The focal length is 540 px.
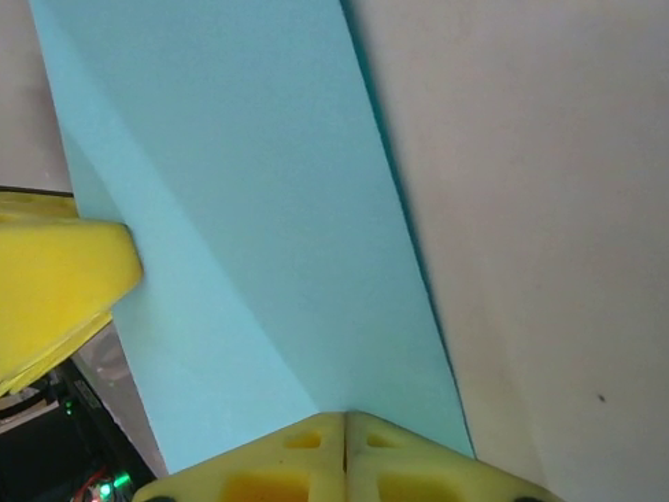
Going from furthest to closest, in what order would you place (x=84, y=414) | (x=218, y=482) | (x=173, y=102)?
1. (x=84, y=414)
2. (x=173, y=102)
3. (x=218, y=482)

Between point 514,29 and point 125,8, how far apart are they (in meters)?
0.086

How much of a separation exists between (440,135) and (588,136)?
16 mm

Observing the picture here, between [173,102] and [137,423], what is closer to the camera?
[173,102]

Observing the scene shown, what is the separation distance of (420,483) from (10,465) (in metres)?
0.360

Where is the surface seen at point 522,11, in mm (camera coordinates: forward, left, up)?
(47, -17, 21)

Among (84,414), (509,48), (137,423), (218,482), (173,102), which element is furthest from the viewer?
(84,414)

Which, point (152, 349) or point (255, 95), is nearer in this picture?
point (255, 95)

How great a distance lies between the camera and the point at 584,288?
0.051 metres

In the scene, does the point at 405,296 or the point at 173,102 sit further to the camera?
the point at 173,102

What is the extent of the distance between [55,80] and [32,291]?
0.177 ft

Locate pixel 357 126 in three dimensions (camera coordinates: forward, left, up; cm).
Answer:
(6.9, -0.3, 1.6)

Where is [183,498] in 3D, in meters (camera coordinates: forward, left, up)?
(0.064, 0.018, -0.030)

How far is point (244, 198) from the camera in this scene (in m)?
0.094

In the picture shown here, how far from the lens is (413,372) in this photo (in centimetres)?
7.6

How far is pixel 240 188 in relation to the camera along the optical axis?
94 millimetres

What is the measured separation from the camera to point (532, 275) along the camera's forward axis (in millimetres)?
55

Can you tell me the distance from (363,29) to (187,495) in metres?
0.059

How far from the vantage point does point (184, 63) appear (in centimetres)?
9.5

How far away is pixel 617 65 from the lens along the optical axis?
1.65 inches

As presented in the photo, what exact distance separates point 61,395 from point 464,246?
1.306 feet

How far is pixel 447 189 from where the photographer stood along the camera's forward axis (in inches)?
2.37

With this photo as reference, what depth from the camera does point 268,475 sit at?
0.072 metres
